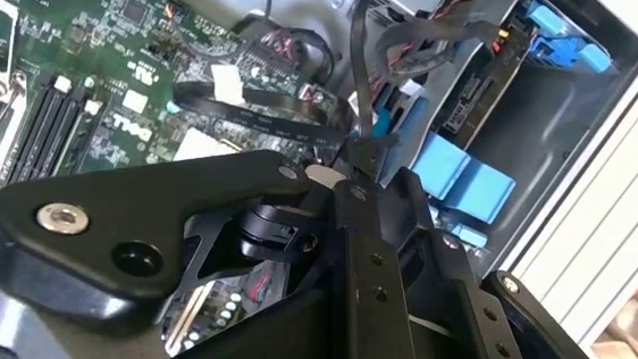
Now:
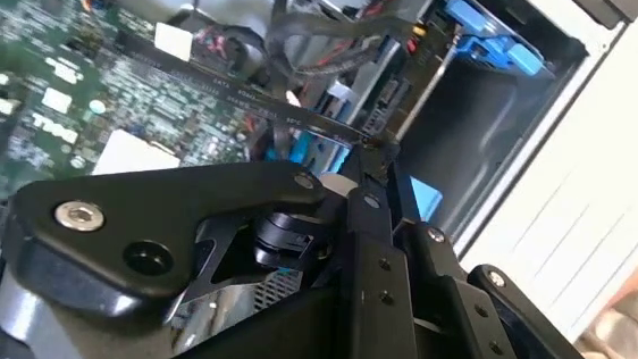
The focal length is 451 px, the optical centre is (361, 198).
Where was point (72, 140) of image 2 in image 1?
[146, 138]
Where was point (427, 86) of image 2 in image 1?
[506, 83]
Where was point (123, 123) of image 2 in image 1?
[194, 122]
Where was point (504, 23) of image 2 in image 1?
[577, 24]
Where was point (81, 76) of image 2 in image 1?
[157, 78]
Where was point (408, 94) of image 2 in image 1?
[487, 91]
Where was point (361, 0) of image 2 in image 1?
[433, 4]
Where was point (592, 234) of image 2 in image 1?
[624, 224]
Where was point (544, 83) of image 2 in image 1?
[608, 79]
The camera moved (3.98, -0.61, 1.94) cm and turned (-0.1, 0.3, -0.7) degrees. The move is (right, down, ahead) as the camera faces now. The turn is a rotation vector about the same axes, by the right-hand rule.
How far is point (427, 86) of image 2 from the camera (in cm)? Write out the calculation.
Match in image 1: (506, 83)
Lens distortion: small
Corrected for the turn = (506, 83) rotated by (0.1, -0.3, 0.7) degrees = (505, 84)
Parallax in x = 505 − 427 = 78 px
Pixels from centre = 505 − 361 = 144 px
Depth = (focal length × move right − pixels from centre × move ahead) / parallax = (451 × 3.98 − 144 × 1.94) / 78 = (1794.98 − 279.36) / 78 = 1515.62 / 78 = 19.4 cm
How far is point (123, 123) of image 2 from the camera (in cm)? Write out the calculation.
Match in image 1: (194, 122)
Lens distortion: small
Corrected for the turn = (194, 122) rotated by (0.1, -0.3, 0.7) degrees = (192, 119)
Parallax in x = 192 − 123 = 69 px
Pixels from centre = 192 − 361 = -169 px
Depth = (focal length × move right − pixels from centre × move ahead) / parallax = (451 × 3.98 − (-169) × 1.94) / 69 = (1794.98 − (-327.86)) / 69 = 2122.84 / 69 = 30.8 cm
